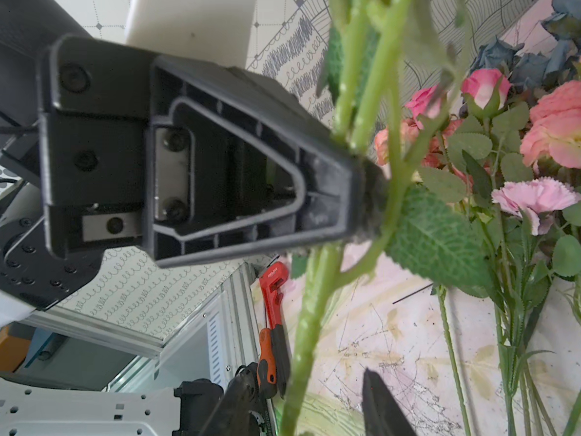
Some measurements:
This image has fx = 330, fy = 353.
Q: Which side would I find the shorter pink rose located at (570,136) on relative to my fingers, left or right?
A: Right, judging by the image.
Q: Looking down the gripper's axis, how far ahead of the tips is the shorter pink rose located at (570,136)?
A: Approximately 9.3 in.
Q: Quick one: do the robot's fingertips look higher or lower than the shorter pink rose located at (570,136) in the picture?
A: In the picture, the robot's fingertips appear lower than the shorter pink rose located at (570,136).
